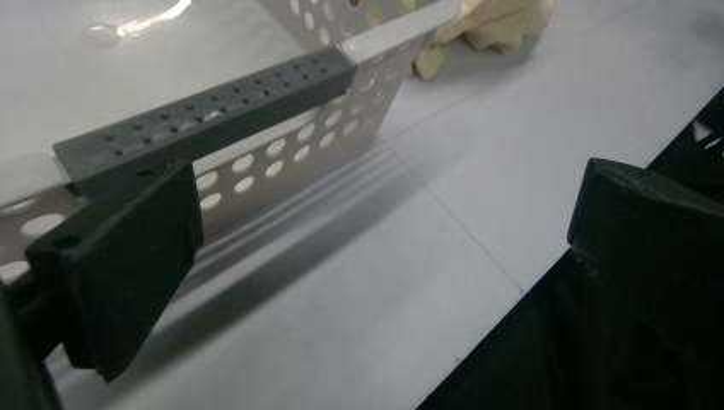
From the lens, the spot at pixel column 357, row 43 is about 4.6 inches away.
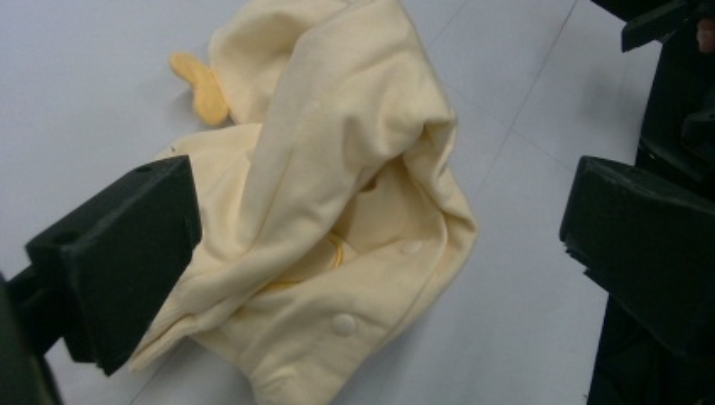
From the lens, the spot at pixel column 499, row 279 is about 8.9 inches away.
